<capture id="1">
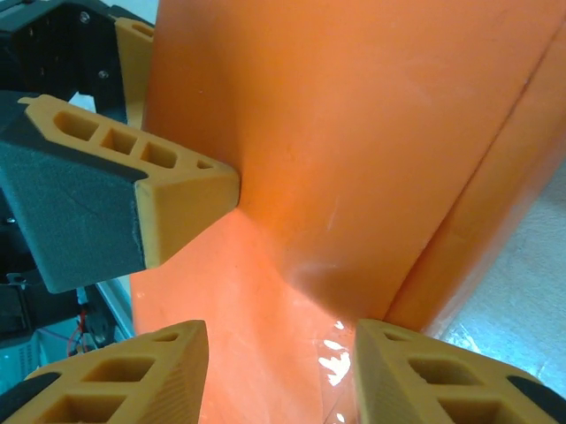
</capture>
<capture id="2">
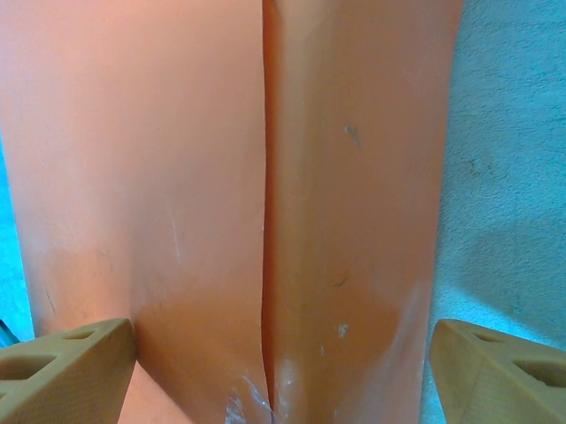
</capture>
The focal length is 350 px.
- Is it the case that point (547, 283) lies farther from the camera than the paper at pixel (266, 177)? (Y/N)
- Y.
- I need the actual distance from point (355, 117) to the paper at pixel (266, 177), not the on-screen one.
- About 2.1 centimeters.
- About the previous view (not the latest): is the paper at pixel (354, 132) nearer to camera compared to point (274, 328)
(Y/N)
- Y.
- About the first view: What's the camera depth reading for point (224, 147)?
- Around 12.3 centimeters.
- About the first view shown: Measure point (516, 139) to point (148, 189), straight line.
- About 8.3 centimeters, straight-line.
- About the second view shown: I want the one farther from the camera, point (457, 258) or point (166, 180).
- Probably point (457, 258).
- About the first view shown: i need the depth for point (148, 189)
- Close to 9.1 centimeters.
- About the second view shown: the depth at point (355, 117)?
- Looks like 6.8 centimeters.
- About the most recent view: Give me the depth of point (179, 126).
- Roughly 7.7 centimeters from the viewpoint.
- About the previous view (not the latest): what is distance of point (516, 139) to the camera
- I'd say 6.3 centimeters.
